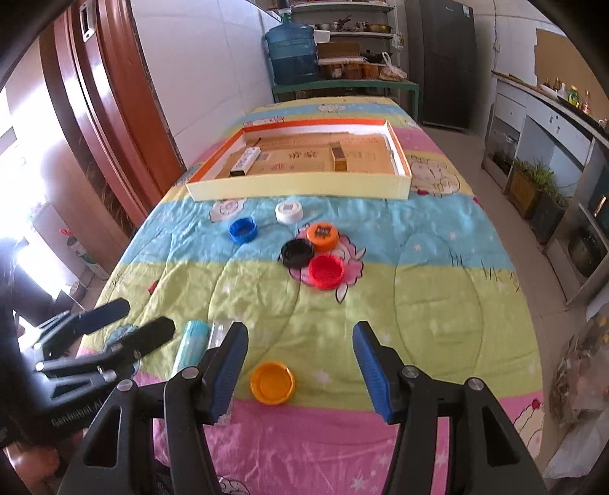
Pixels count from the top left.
Quick one: depth of the surface at <118, 269> in m? Answer: 0.254
What's the as-the-crow-flies distance from the surface at <499, 242> to the surface at <196, 80> in m? Answer: 0.667
From the camera, how far is the surface at <196, 80> in m? Answer: 0.387
What distance is the surface at <459, 155> from the camera at in m? Answer: 1.357
For this image, determine the depth of the surface at <255, 240>. Give it in m. Answer: 0.243
how far away is the surface at <308, 217> from the camera in this shot
Give it in m. Answer: 0.251
